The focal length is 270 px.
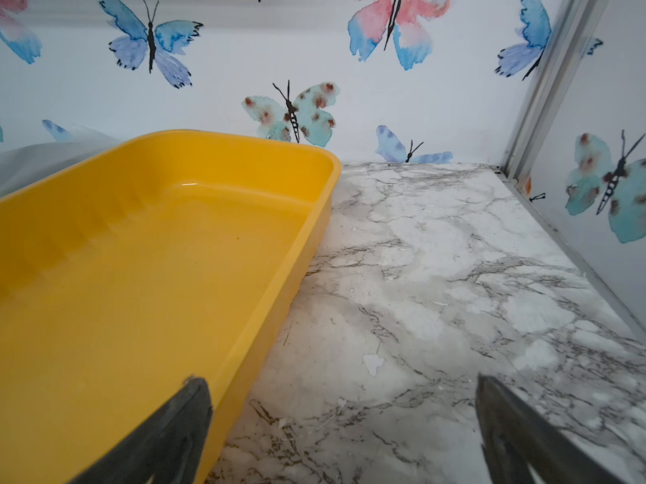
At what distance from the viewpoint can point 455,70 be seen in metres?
0.379

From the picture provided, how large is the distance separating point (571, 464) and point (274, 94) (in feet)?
1.512

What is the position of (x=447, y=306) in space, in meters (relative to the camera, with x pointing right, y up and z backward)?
(0.108, -0.052, -0.230)

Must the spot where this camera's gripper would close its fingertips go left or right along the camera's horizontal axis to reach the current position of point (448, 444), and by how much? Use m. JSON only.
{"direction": "right", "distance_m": 0.070}

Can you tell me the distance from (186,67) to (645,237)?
60.5 cm

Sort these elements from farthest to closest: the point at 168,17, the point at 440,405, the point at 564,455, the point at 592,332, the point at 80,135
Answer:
the point at 80,135 → the point at 168,17 → the point at 592,332 → the point at 440,405 → the point at 564,455

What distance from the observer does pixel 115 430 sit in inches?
6.68

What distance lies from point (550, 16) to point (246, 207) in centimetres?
45.5

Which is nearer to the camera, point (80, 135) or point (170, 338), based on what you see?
point (170, 338)

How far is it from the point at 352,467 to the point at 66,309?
247 mm

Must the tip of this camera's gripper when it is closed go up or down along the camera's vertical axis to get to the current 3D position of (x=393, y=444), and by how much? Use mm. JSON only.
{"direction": "down", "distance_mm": 62}

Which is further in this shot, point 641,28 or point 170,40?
point 170,40

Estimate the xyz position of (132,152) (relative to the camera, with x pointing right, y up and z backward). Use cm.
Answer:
(-20.4, 9.0, -30.2)

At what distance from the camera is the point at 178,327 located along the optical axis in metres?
0.218

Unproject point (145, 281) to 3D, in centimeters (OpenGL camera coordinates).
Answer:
(-15.8, -3.3, -25.2)

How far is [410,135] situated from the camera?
1.431 ft

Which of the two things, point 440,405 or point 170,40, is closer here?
point 440,405

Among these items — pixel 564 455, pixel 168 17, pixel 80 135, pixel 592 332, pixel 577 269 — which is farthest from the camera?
pixel 80 135

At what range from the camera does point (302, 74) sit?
39.8 cm

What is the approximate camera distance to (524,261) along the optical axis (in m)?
0.270

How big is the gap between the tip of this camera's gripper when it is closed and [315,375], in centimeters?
10.2

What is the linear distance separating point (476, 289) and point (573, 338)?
0.248 feet

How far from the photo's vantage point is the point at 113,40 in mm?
395

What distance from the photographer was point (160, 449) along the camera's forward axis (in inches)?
2.93

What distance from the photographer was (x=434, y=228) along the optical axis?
308mm

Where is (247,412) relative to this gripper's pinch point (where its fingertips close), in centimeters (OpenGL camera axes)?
(-5.3, -5.0, -7.9)

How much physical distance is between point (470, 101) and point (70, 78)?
0.608 metres
